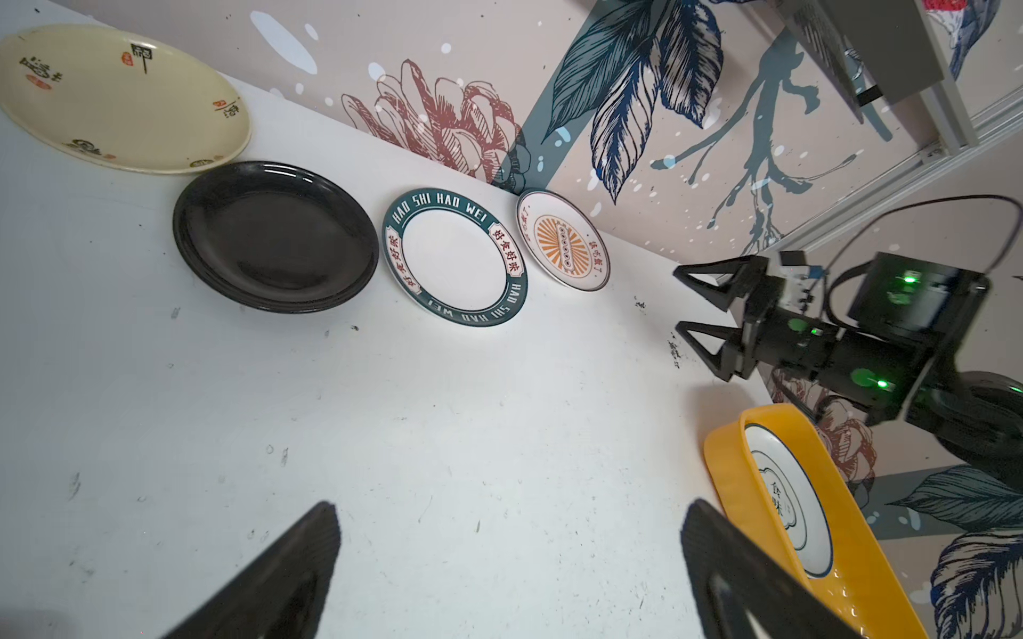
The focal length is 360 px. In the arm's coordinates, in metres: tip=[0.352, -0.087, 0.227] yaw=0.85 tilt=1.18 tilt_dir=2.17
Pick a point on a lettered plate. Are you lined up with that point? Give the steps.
Lettered plate: pixel (456, 264)
Going straight down, the gripper lands at: (339, 570)
Gap right in the image ≈ 0.055 m
Gap up in the image ≈ 0.277 m
Image right, in the arm's axes = (cos(yaw), sin(yaw)) = (cos(0.85), sin(0.85)) = (0.660, 0.751)
Image up, in the arm's axes = (-sin(yaw), cos(yaw)) = (-0.751, 0.660)
Move = gap right × image right + gap up × image up = 0.055 × (0.660, 0.751) + 0.277 × (-0.751, 0.660) = (-0.172, 0.224) m
Goal = tip + move = (0.352, -0.087) + (-0.172, 0.224) = (0.180, 0.137) m
Distance to move = √((-0.172)² + 0.224²) = 0.282 m
Lined up (within 0.02 m)? 0.282 ≥ 0.02, so no
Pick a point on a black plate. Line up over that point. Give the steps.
Black plate: pixel (275, 236)
Going straight down, the gripper lands at: (339, 570)
Gap right in the image ≈ -0.113 m
Gap up in the image ≈ 0.220 m
Image right, in the arm's axes = (cos(yaw), sin(yaw)) = (cos(0.85), sin(0.85)) = (0.660, 0.751)
Image up, in the arm's axes = (-sin(yaw), cos(yaw)) = (-0.751, 0.660)
Move = gap right × image right + gap up × image up = -0.113 × (0.660, 0.751) + 0.220 × (-0.751, 0.660) = (-0.240, 0.060) m
Goal = tip + move = (0.352, -0.087) + (-0.240, 0.060) = (0.112, -0.027) m
Distance to move = √((-0.240)² + 0.060²) = 0.247 m
Already lined up (within 0.02 m)? 0.247 ≥ 0.02, so no
